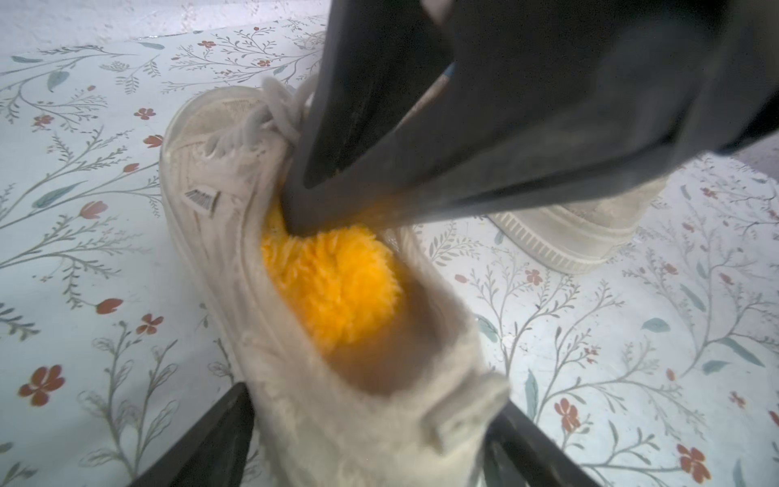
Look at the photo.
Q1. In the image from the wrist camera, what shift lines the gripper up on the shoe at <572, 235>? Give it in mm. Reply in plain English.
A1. Adjust 142 mm right and 5 mm up.

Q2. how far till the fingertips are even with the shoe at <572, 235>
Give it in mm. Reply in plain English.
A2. About 109 mm along the axis.

